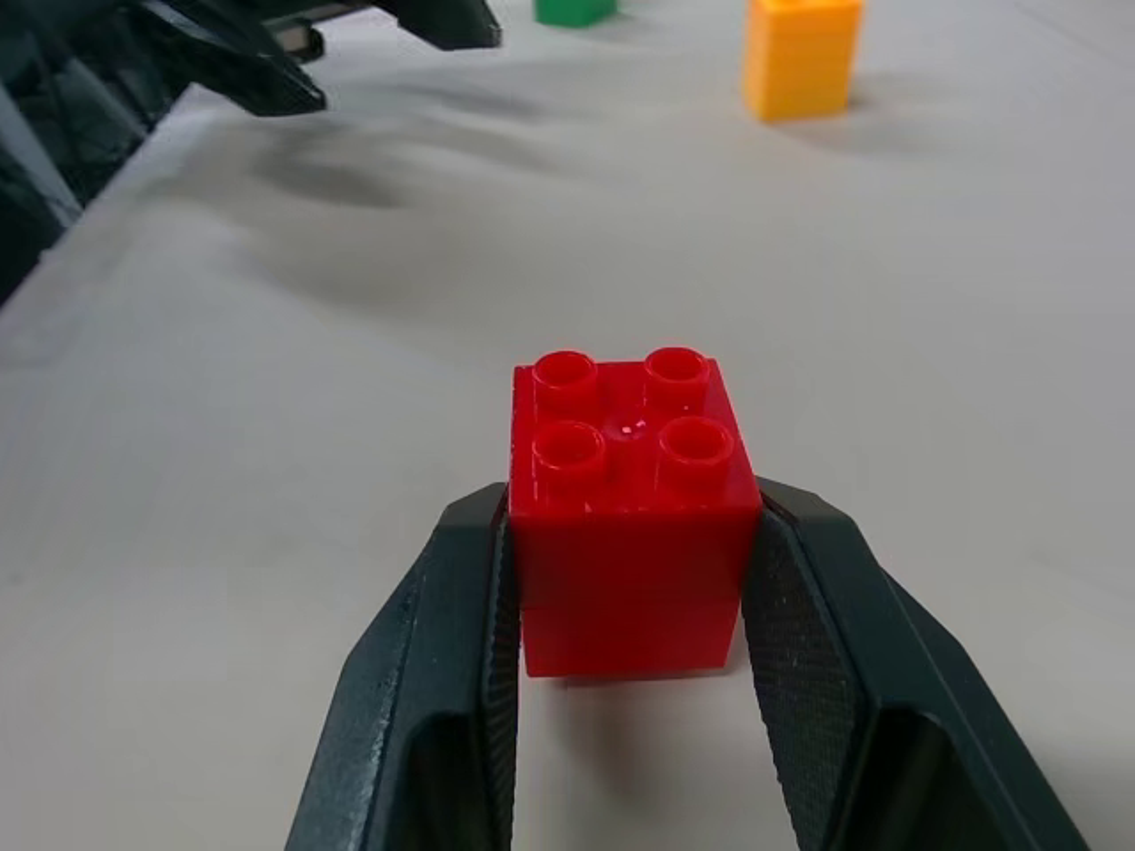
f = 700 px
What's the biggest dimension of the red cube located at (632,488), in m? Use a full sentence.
Taking its longest dimension, the red cube located at (632,488) measures about 0.045 m.
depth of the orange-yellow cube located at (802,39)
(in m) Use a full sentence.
In camera coordinates, the orange-yellow cube located at (802,39) has a depth of 0.234 m.
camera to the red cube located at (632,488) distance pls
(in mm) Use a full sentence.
The depth of the red cube located at (632,488) is 83 mm.
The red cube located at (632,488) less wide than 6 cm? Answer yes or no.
yes
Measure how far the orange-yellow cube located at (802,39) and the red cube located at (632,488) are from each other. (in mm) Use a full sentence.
The orange-yellow cube located at (802,39) and the red cube located at (632,488) sit about 217 mm from each other.
